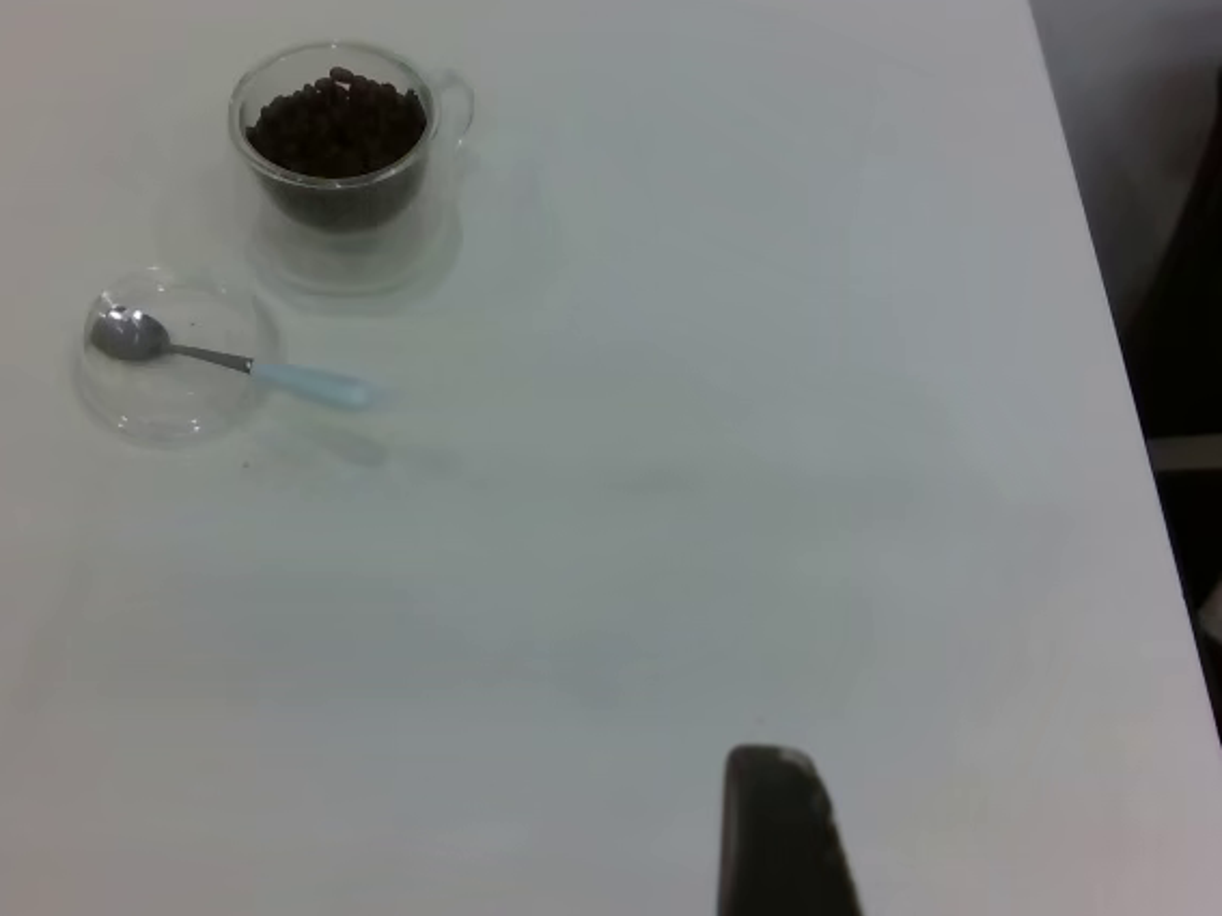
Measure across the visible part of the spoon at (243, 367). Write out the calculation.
Real size ≈ 12.6 cm
Edge pixels: (94, 325), (370, 404)
Size in pixels = √((370 - 94)² + (404 - 325)²) = 287 px
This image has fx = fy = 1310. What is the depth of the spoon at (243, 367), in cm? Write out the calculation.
Distance from the camera = focal length · real size / size in pixels = 1310 · 12.6 / 287 = 57.5 cm
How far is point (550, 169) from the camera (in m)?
0.636
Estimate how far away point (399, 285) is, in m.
0.595
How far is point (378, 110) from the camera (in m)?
0.565
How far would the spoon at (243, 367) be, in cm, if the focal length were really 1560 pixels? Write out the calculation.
Distance from the camera = focal length · real size / size in pixels = 1560 · 12.6 / 287 = 68.5 cm
